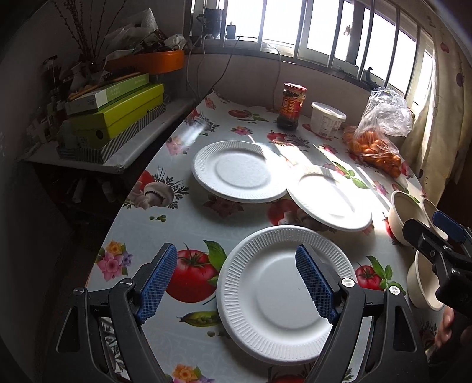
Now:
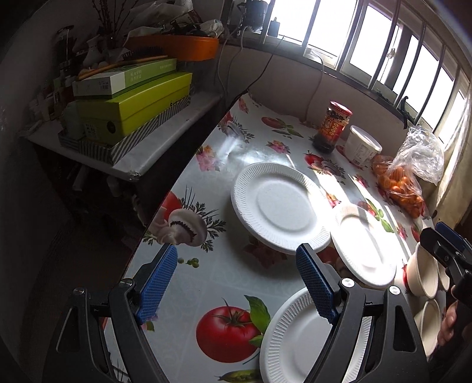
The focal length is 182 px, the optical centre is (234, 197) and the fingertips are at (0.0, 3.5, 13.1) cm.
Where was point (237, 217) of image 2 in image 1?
[197, 182]
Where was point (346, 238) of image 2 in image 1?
[307, 192]
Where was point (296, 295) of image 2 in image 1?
[250, 236]
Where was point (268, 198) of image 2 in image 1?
[226, 166]
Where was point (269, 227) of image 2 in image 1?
[225, 185]
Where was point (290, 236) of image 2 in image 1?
[246, 191]
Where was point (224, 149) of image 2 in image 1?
[191, 138]
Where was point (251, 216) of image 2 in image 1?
[208, 179]
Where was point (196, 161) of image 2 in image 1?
[166, 148]
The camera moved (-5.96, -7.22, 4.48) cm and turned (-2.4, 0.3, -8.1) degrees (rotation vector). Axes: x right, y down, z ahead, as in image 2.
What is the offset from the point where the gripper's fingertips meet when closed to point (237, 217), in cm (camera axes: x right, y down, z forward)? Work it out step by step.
Match in image 1: (197, 182)
Lens distortion: small
Corrected for the turn = (197, 182) rotated by (2.4, -0.3, 8.1) degrees = (199, 169)
Parallax in y = 169 − 217 = -48 px
Pixels from centre = 169 − 197 = -28 px
Depth = (focal length × move down − pixels from centre × move ahead) ÷ parallax = (182 × (-7.22) − (-28) × 4.48) ÷ (-48) = (-1314.04 − (-125.44)) ÷ (-48) = -1188.6 ÷ (-48) = 24.8 cm
Right of the camera = (x − centre x) × depth ÷ focal length = (237 − 234) × 24.8 ÷ 182 = 0.4 cm
Down from the camera = (y − centre y) × depth ÷ focal length = (217 − 197) × 24.8 ÷ 182 = 2.7 cm
Offset = (right, down, depth) − fingertips = (0.4, 2.7, 24.8) − (0.0, 3.5, 13.1) = (0.4, -0.8, 11.7) cm
Between the fingers? no
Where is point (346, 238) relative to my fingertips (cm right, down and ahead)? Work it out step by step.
Match in image 1: (307, 192)
Lens distortion: too large to triangulate
Depth ≈ 26.1 cm
Right of the camera ≈ 19.0 cm
Down from the camera ≈ 7.0 cm
Offset = (right, down, depth) − fingertips = (19.0, 7.0, 26.1) − (0.0, 3.5, 13.1) = (19.0, 3.5, 13.0) cm
Between the fingers? no
